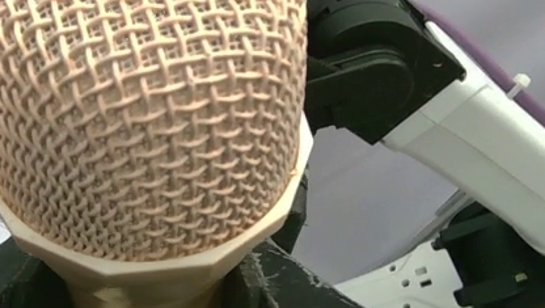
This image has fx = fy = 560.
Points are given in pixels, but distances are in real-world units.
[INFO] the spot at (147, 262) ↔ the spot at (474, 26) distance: 594 mm
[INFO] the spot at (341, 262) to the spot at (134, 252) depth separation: 762 mm
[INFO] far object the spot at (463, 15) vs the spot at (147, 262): the spot at (463, 15)
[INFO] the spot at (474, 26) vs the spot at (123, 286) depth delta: 526 mm
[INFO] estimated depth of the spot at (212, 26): 70 mm
